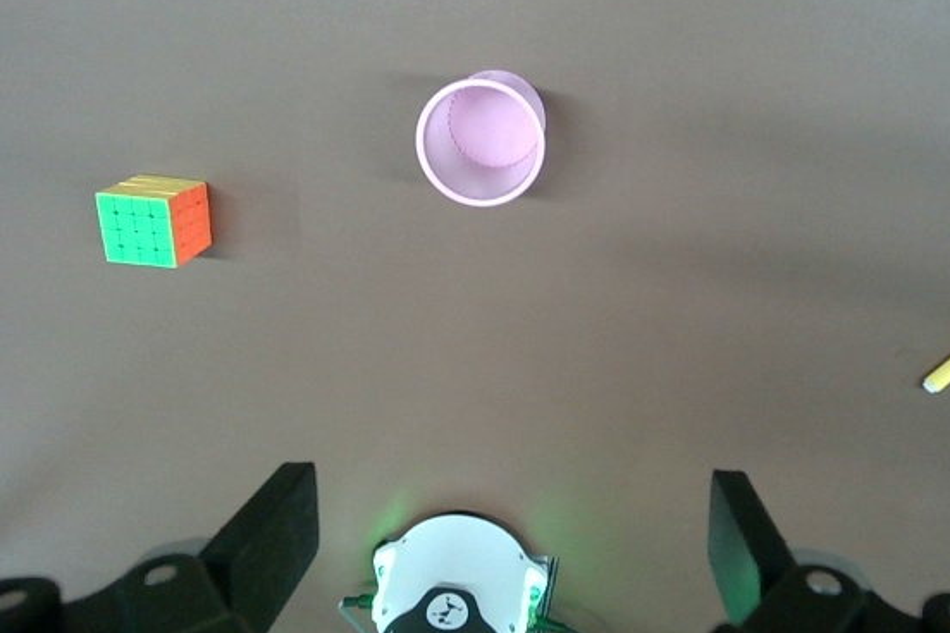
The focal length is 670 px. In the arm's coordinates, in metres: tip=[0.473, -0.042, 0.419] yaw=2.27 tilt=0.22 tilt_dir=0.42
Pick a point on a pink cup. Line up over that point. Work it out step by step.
Pink cup: pixel (481, 141)
Going straight down, the gripper lands at: (573, 184)
Error right in the picture ≈ -0.076 m
Error up in the picture ≈ 0.039 m
Picture right, in the arm's axes = (cos(yaw), sin(yaw)) = (cos(2.27), sin(2.27)) = (-0.644, 0.765)
Picture up, in the arm's axes = (-sin(yaw), cos(yaw)) = (-0.765, -0.644)
Move = error right · picture right + error up · picture up = -0.076 · (-0.644, 0.765) + 0.039 · (-0.765, -0.644) = (0.019, -0.083) m
New position = tip + move = (0.473, -0.042) + (0.019, -0.083) = (0.492, -0.125) m
Length of the move = √(0.019² + (-0.083)²) = 0.085 m
Lined up before moving (within 0.02 m)? 0.085 ≥ 0.02, so no
